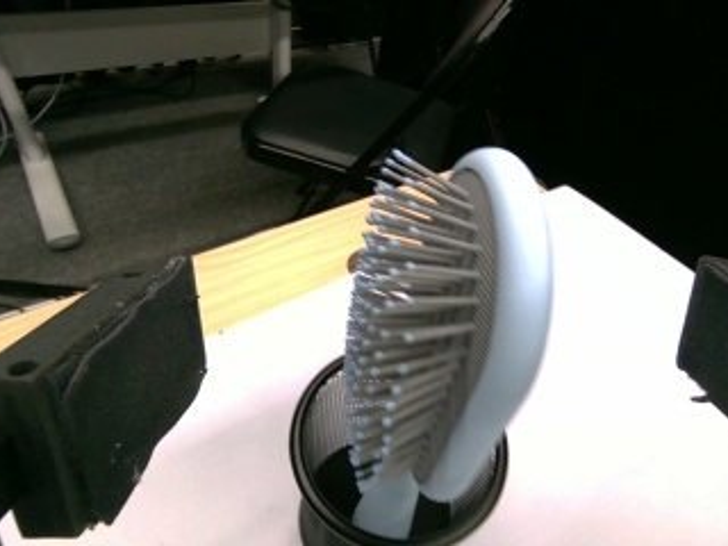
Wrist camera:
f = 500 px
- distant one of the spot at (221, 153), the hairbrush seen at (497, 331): The spot at (221, 153)
